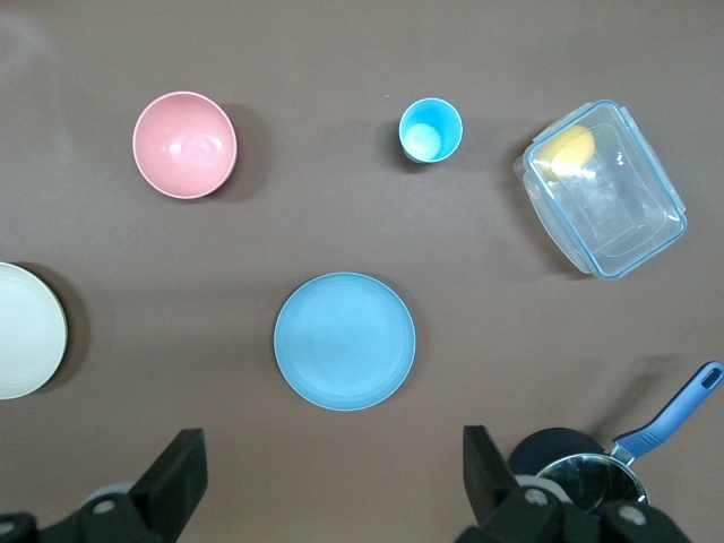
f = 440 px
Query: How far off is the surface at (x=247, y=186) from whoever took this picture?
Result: ~61.5 centimeters
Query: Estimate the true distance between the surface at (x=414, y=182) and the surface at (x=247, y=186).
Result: ~23.5 centimeters
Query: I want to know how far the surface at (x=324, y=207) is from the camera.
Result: ~61.7 centimeters
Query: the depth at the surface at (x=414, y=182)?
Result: ~61.3 centimeters
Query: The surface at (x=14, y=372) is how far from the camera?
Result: ~61.9 centimeters
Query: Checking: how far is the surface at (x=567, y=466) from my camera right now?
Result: ~57.1 centimeters
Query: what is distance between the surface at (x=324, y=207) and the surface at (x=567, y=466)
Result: ~47.7 centimeters
